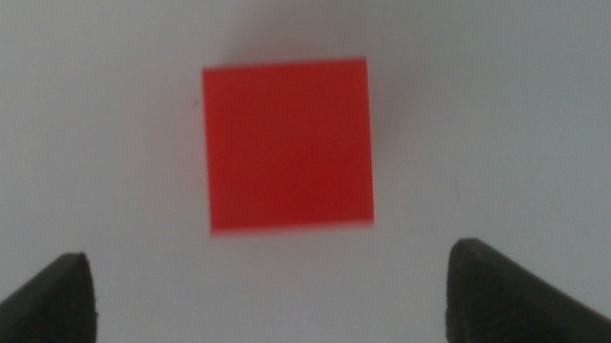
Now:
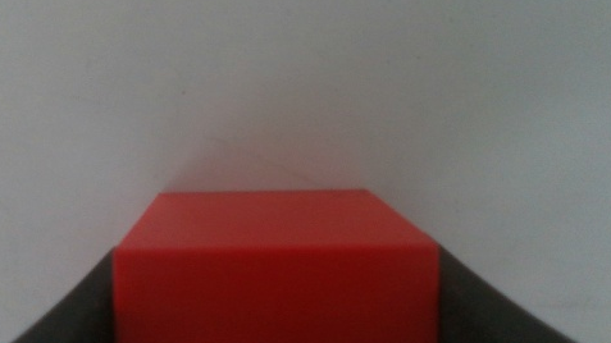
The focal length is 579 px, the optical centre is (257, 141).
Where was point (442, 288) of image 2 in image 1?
on the gripper
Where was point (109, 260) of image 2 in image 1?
on the gripper
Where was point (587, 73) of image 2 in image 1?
out of view
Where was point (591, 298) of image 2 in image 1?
out of view
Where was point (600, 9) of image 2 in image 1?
out of view
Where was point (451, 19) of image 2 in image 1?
out of view
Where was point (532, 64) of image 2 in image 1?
out of view
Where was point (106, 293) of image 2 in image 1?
on the gripper
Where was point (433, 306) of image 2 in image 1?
on the gripper
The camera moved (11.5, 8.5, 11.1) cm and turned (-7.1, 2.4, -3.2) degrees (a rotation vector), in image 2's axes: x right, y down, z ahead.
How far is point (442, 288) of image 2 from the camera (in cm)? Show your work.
Match in image 1: it moves with the camera, so can't triangulate
Depth by eye ≈ 9.6 cm
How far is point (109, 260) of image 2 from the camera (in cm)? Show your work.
Match in image 1: it moves with the camera, so can't triangulate
Depth by eye ≈ 11.0 cm
